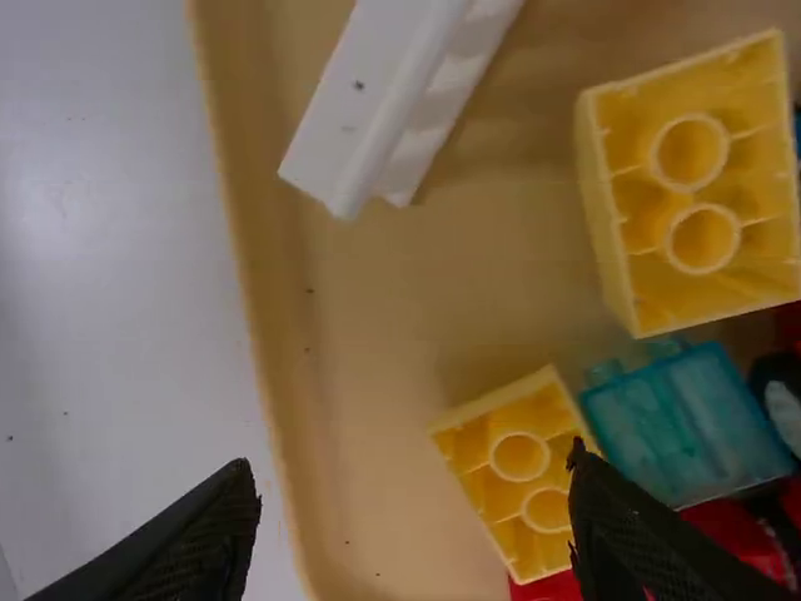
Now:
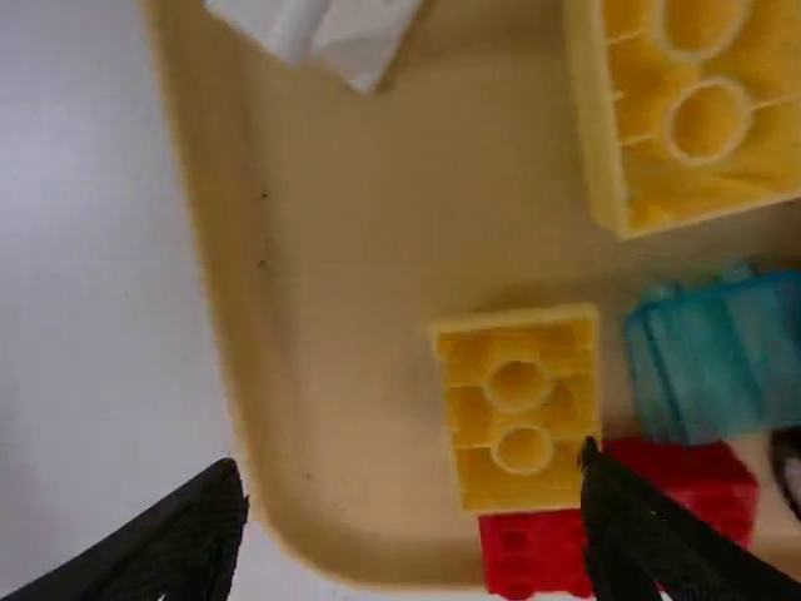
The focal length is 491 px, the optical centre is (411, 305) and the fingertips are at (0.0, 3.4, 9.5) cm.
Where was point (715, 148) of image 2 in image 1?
[712, 260]
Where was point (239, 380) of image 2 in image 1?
[288, 463]
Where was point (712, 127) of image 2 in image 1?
[708, 242]
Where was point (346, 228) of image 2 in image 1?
[382, 321]
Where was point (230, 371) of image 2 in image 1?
[280, 453]
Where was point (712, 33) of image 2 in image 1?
[702, 169]
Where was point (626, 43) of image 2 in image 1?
[628, 175]
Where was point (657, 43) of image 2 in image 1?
[655, 177]
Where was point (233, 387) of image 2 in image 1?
[283, 469]
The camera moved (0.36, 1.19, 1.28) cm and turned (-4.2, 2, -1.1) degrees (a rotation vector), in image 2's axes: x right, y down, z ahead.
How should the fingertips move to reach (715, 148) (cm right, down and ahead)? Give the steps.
Match in image 1: (712, 260)
Lens distortion: small
Without the rotation = (712, 260) rotated by (4.2, -2, 1.1) degrees = (693, 230)
Parallax in y = 230 - 148 = 82 px
Pixels from centre = 230 - 305 = -75 px
Depth = (focal length × move down - pixels from centre × move ahead) / parallax = (491 × 1.19 - (-75) × 1.28) / 82 = (584.29 - (-96)) / 82 = 680.29 / 82 = 8.3 cm
Right of the camera = (x - centre x) × depth / focal length = (715 - 411) × 8.3 / 491 = 5.1 cm
Down from the camera = (y - centre y) × depth / focal length = (148 - 305) × 8.3 / 491 = -2.7 cm
Offset = (right, down, depth) - fingertips = (5.1, -2.7, 8.3) - (0.0, 3.4, 9.5) = (5.1, -6.1, -1.2) cm
Is that point where the fingertips would close? no
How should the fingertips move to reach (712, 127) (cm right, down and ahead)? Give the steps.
Match in image 1: (708, 242)
Lens distortion: small
Without the rotation = (708, 242) rotated by (4.2, -2, 1.1) degrees = (690, 212)
Parallax in y = 212 - 127 = 85 px
Pixels from centre = 212 - 305 = -93 px
Depth = (focal length × move down - pixels from centre × move ahead) / parallax = (491 × 1.19 - (-93) × 1.28) / 85 = (584.29 - (-119.04)) / 85 = 703.33 / 85 = 8.3 cm
Right of the camera = (x - centre x) × depth / focal length = (712 - 411) × 8.3 / 491 = 5.1 cm
Down from the camera = (y - centre y) × depth / focal length = (127 - 305) × 8.3 / 491 = -3.0 cm
Offset = (right, down, depth) - fingertips = (5.1, -3.0, 8.3) - (0.0, 3.4, 9.5) = (5.1, -6.4, -1.2) cm
Is that point where the fingertips would close? no
